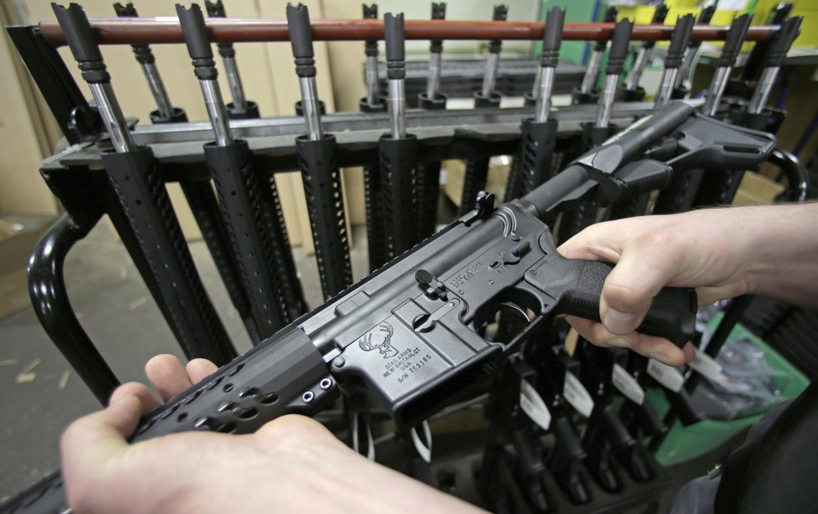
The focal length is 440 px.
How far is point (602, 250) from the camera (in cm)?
41.7
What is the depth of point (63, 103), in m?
0.428
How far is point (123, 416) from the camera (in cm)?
30.7
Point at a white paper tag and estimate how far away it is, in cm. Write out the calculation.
Pixel: (533, 404)
Edge pixels: (519, 379), (547, 429)
Size in pixels = √((547 − 519)² + (429 − 379)²) = 57 px
Physical size ≈ 7.2 cm
Distance from the camera = focal length × physical size / size in pixels = 440 × 7.2 / 57 = 55.6 cm
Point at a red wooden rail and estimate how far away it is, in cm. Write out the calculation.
Pixel: (372, 28)
Edge pixels: (40, 28), (773, 28)
Size in pixels = 773 − 40 = 733 px
Physical size ≈ 70.3 cm
Distance from the camera = focal length × physical size / size in pixels = 440 × 70.3 / 733 = 42.2 cm
